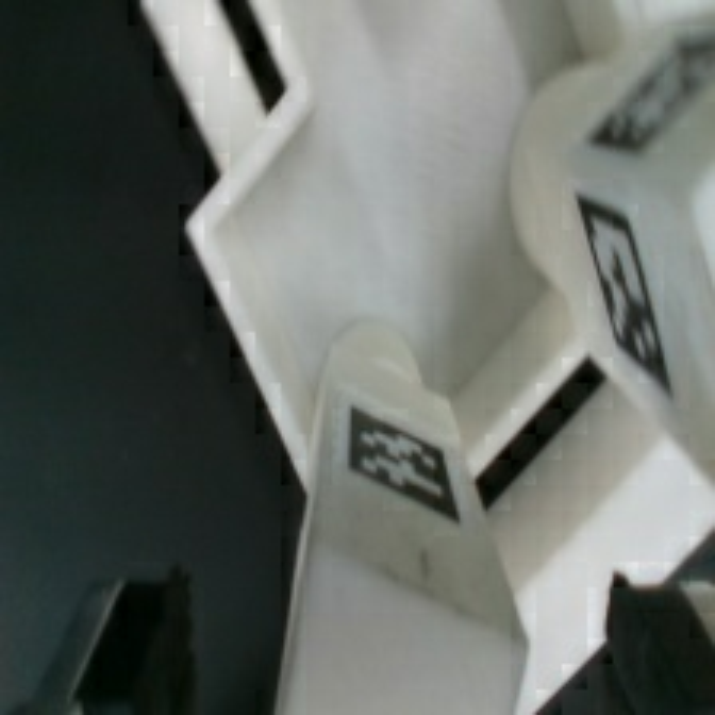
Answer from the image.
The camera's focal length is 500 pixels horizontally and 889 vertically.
Range to point (496, 438) in cm?
roughly 13.0 cm
What distance is there between point (458, 611) and point (180, 129) in cm?
roughly 11.5 cm
In three-dimensional space, how far apart are point (173, 474) and point (483, 620) in cm?
roughly 11.8 cm
Relative to point (426, 397), how far back does point (173, 474) sit in cm?
roughly 3.3 cm
distance from camera to point (180, 129) in cm?
roughly 14.5 cm
